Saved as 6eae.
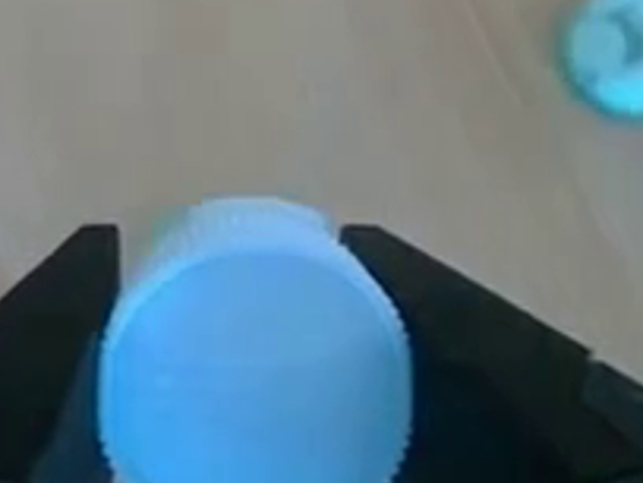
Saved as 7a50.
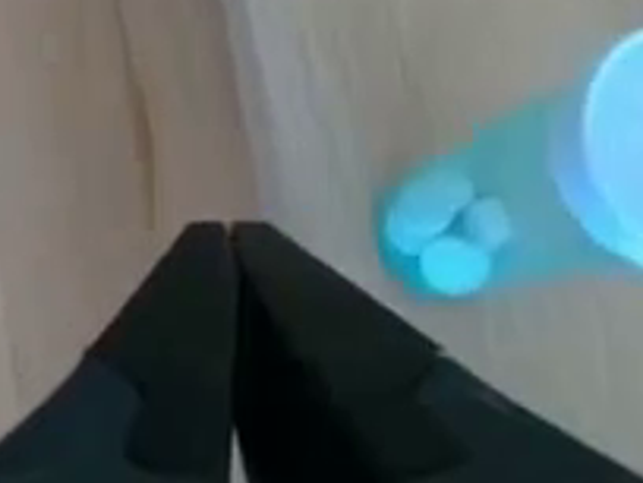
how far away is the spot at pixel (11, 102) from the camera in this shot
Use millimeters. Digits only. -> 298
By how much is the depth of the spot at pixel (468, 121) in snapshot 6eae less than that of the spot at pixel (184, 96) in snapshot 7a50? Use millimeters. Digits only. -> 150
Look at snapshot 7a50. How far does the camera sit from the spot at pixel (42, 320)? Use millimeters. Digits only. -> 292
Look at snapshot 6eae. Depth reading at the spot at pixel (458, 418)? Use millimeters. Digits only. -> 81
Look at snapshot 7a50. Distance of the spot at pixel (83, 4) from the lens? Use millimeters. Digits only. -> 310
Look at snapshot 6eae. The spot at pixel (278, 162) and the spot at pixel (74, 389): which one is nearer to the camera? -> spot at pixel (74, 389)
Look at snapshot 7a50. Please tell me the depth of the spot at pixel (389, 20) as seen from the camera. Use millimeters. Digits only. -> 177
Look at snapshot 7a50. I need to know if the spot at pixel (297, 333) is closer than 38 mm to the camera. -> No
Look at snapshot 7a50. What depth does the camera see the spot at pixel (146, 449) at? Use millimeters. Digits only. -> 63
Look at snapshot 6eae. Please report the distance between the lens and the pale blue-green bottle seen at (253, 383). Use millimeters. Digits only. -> 83
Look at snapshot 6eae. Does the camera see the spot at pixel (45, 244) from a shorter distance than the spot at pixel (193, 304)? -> No
